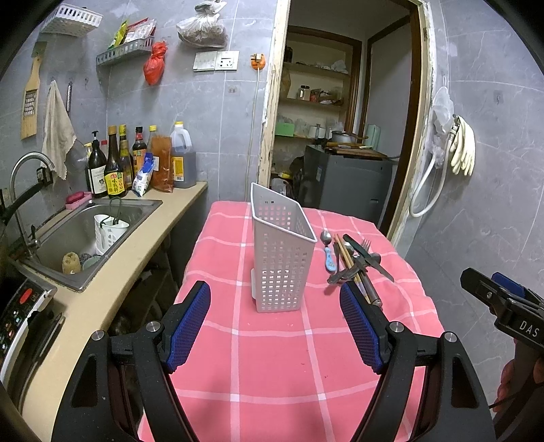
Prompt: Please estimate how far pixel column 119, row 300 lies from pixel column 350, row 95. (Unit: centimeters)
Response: 216.7 centimetres

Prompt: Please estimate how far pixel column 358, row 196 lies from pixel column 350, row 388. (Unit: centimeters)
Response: 119.6 centimetres

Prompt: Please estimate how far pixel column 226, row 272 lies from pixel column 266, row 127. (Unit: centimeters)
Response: 58.2 centimetres

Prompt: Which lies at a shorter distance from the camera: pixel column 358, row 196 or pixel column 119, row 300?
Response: Pixel column 119, row 300

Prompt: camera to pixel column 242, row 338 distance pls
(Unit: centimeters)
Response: 24.9 centimetres

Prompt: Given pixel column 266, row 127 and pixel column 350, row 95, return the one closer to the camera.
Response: Pixel column 266, row 127

